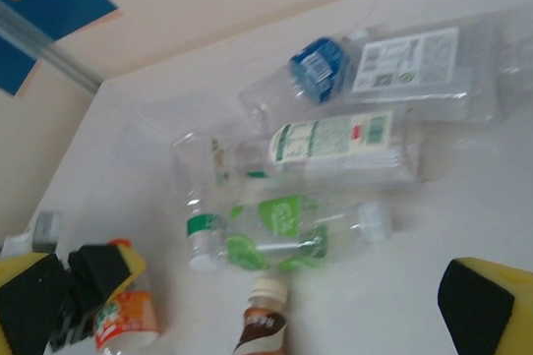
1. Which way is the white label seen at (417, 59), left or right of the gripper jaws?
Right.
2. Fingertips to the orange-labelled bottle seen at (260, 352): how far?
Around 23.6 cm.
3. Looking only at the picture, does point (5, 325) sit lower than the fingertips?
Yes.
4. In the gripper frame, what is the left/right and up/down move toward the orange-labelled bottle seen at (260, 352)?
Right by 0.8 cm, then down by 20.5 cm.
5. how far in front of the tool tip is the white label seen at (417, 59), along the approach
Around 26.2 cm.
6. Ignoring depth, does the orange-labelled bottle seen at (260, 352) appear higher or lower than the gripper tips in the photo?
Lower.
